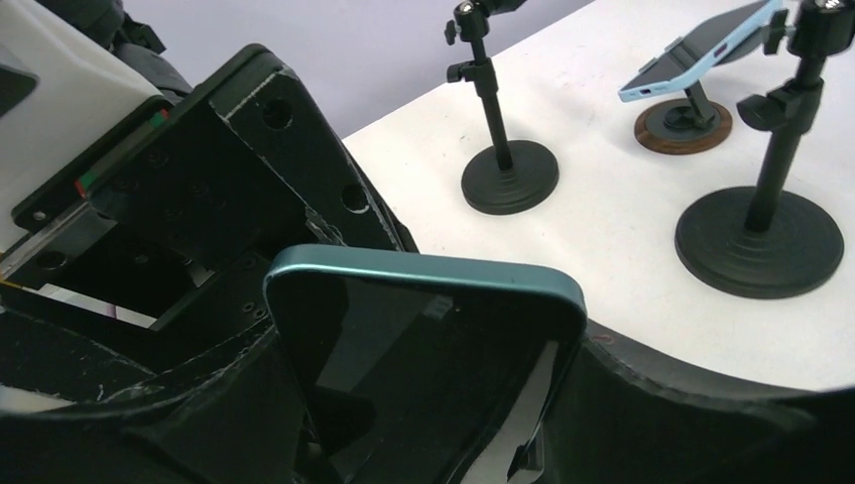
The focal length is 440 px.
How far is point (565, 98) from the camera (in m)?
0.580
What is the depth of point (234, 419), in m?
0.083
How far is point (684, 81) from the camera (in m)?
0.360
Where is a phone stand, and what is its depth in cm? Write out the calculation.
Position in the image: (684, 126)
Endpoints: (645, 146), (722, 106)
Apparent size = sqrt((722 - 645)^2 + (146 - 106)^2) = 87 px
Physical size: about 9.0 cm
Distance = focal length * physical size / apparent size = 440 * 9.0 / 87 = 45.5 cm
